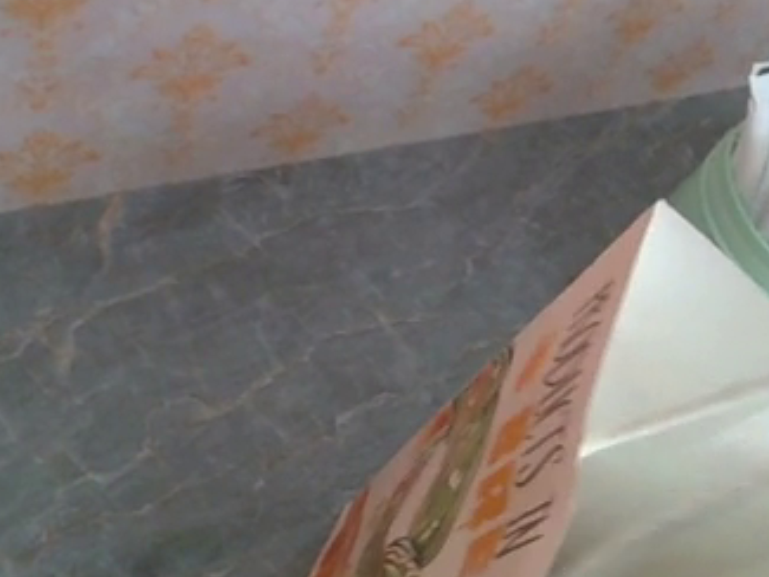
distance left right from fingers to the bag at (x=628, y=410)?
[1] right: 60 mm [2] left: 60 mm
[1]
How much farther forward along the approach axis is the bag at (x=628, y=410) than the fingertips?
[1] 293 mm [2] 82 mm [3] 191 mm [4] 125 mm
[2]
